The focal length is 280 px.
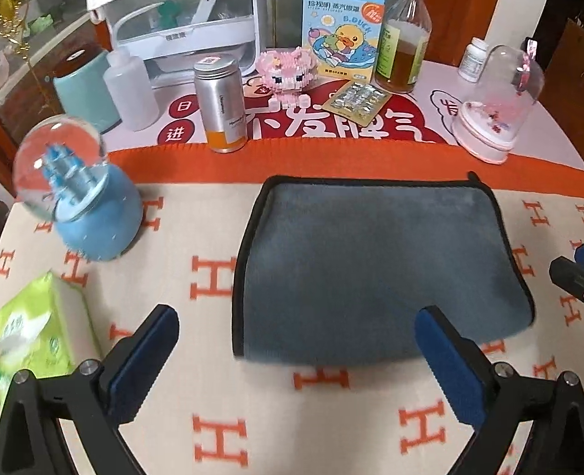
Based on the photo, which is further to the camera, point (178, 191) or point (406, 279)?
point (178, 191)

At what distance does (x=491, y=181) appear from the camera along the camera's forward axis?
0.318 metres

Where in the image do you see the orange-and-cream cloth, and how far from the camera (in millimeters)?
[319,431], 189 millimeters

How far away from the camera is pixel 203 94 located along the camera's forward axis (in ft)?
0.848

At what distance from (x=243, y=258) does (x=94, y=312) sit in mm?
171

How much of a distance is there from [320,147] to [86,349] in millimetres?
336

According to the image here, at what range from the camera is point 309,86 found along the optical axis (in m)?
0.405

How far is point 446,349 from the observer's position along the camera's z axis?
0.082m

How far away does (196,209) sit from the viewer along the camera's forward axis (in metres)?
0.288

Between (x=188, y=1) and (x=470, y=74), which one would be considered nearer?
(x=188, y=1)

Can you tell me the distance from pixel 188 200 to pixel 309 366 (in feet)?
0.683

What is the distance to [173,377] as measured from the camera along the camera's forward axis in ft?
0.681

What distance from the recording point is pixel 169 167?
316mm

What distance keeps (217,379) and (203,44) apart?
16.92 inches

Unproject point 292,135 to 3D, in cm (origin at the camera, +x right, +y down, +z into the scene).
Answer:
(0.1, -13.0, 34.5)

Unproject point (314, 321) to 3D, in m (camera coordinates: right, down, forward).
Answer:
(0.017, 0.067, 0.216)

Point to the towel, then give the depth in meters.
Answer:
(380,266), 0.248 meters

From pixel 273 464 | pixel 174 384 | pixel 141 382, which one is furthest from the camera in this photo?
pixel 174 384

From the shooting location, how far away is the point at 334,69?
40.6cm

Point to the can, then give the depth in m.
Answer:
[222, 103], 0.269 m
